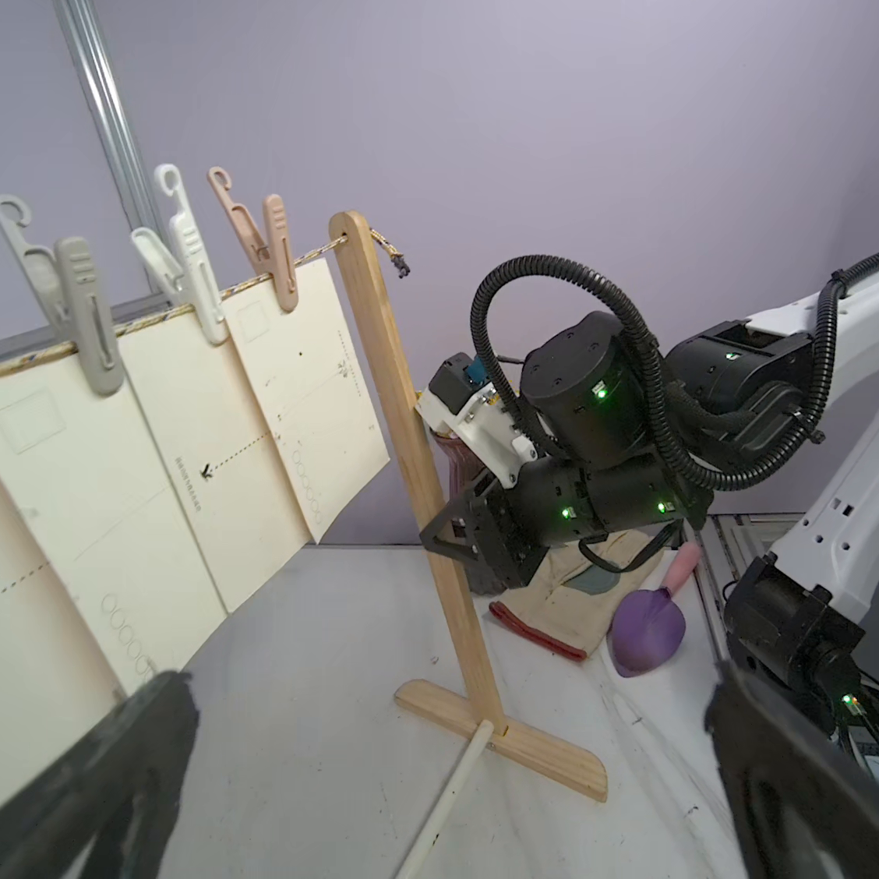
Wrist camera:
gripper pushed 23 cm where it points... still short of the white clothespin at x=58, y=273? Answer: nope
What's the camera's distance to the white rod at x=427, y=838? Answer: approximately 43.5 cm
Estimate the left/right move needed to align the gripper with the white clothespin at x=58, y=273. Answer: left by 15.5 cm
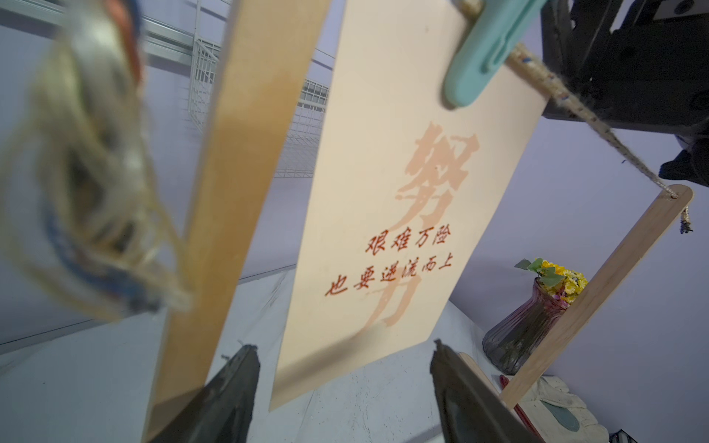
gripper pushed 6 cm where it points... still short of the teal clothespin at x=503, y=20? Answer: nope
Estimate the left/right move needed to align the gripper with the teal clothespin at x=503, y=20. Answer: right by 5.0 cm
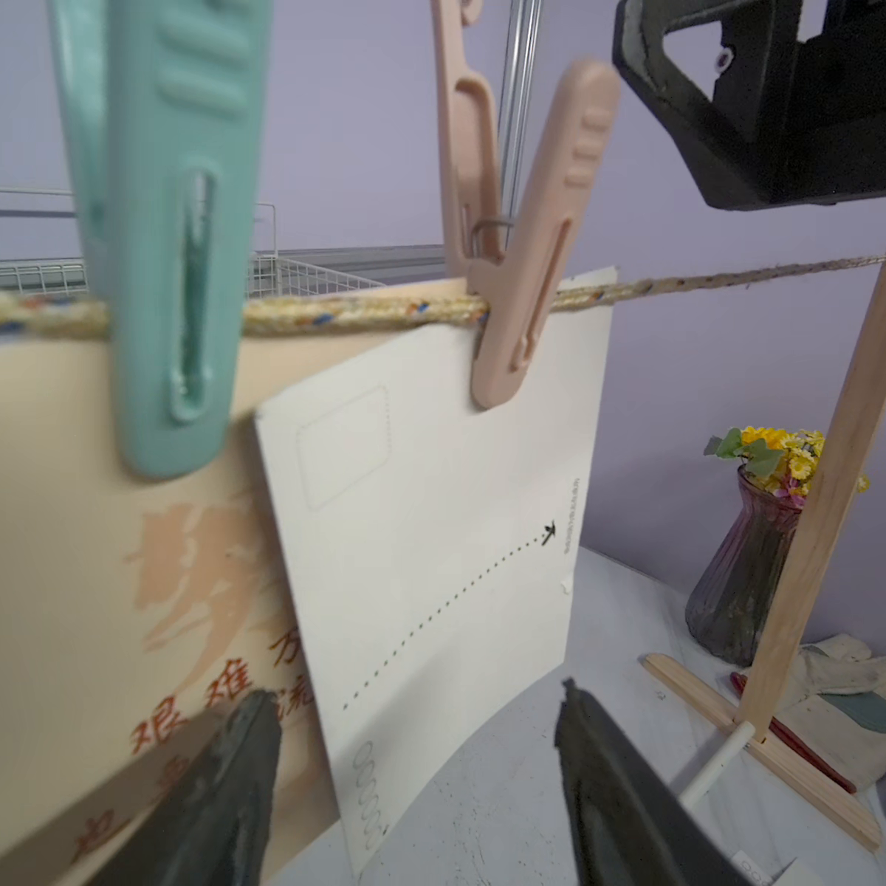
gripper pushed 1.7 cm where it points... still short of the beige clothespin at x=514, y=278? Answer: yep
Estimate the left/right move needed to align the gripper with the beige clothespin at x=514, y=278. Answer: right by 1.6 cm
